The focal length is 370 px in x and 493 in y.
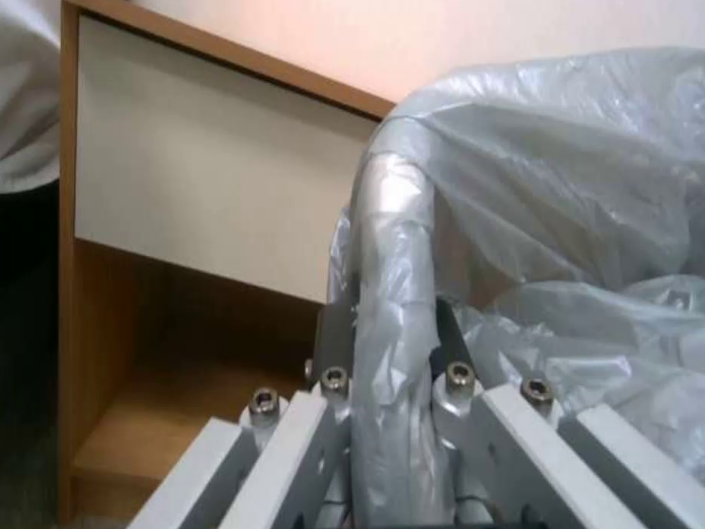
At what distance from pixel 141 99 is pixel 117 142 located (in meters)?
0.038

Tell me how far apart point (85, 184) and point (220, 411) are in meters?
0.302

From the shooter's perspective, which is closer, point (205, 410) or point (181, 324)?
point (205, 410)

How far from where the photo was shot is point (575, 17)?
64.2cm

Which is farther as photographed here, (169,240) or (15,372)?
(15,372)

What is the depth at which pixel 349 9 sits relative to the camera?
23.92 inches

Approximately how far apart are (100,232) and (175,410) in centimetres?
23.8

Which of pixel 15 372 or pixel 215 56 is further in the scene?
pixel 15 372

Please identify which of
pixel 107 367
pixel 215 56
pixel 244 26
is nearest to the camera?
pixel 215 56

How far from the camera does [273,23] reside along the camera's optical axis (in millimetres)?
601

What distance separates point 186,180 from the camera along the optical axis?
0.344 meters

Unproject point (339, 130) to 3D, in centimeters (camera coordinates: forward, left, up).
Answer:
(34.6, 1.2, 9.4)

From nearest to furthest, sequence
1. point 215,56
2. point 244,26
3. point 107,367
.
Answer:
1. point 215,56
2. point 107,367
3. point 244,26

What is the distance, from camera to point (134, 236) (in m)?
0.351

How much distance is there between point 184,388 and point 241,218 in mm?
287

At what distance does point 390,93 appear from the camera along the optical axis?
2.141 feet

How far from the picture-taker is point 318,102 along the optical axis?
1.105 feet

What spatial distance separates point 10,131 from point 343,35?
1.504 ft

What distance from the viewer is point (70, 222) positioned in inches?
13.22

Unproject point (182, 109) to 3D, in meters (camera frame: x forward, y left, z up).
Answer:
(0.326, 0.151, 0.103)

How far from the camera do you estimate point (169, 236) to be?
1.166 ft

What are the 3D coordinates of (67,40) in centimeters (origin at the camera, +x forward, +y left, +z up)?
(30.0, 23.6, 13.9)

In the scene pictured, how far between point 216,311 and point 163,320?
0.301 feet
